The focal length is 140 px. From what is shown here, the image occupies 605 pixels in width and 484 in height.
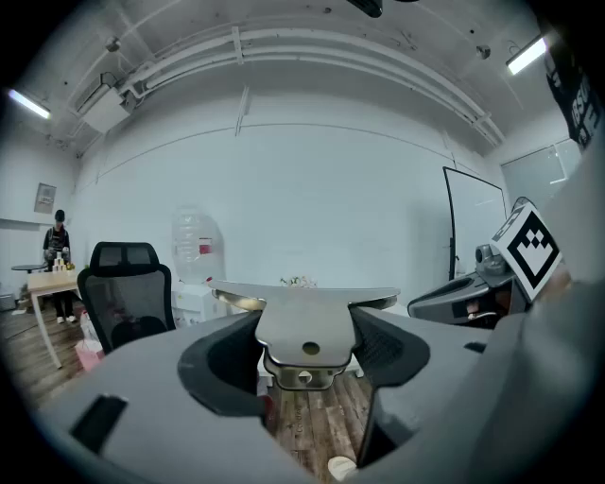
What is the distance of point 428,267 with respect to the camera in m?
1.03

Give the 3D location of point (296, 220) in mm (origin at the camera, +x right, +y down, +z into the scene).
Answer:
(-51, -142, 1003)

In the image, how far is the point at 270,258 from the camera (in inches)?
38.59

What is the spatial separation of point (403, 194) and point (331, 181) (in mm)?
649

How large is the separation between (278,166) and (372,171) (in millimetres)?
767

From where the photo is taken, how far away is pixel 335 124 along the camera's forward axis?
104.4 centimetres

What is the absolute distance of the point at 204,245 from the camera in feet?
2.57

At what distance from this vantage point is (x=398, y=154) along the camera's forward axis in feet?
3.49

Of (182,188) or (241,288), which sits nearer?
(241,288)

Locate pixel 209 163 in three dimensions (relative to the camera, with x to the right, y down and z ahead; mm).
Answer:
(-790, -654, 984)

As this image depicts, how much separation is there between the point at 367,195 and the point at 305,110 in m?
0.97

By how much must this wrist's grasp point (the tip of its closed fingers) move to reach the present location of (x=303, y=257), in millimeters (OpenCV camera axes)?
(-5, 65, 883)

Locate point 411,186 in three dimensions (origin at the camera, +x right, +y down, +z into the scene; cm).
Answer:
(97.2, -48.7, 105.8)

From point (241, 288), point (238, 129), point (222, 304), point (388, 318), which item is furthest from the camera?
point (238, 129)

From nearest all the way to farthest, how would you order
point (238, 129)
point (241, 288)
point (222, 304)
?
point (241, 288) → point (222, 304) → point (238, 129)

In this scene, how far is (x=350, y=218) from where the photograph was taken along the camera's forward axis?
40.24 inches

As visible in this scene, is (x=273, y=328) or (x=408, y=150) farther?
(x=408, y=150)

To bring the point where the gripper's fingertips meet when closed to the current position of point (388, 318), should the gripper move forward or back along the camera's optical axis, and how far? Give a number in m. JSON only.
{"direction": "back", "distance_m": 0.027}

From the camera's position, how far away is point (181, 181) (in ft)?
3.15

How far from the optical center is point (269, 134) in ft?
3.34

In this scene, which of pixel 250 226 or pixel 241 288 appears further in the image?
pixel 250 226

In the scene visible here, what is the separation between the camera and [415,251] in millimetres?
1033

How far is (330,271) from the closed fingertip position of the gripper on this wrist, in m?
0.92

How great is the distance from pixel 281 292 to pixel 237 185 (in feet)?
3.60

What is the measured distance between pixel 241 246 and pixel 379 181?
1.20 meters

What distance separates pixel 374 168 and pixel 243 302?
1.31m

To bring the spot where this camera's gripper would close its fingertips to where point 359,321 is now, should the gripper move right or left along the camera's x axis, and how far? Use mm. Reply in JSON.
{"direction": "right", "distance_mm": 33}
